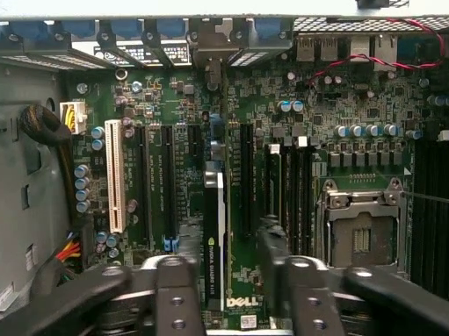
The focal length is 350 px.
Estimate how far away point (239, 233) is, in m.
0.282
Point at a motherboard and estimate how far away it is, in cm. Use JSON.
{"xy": [281, 139], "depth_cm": 27.5}
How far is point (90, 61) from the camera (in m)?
0.214
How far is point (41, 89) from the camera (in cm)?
23.6
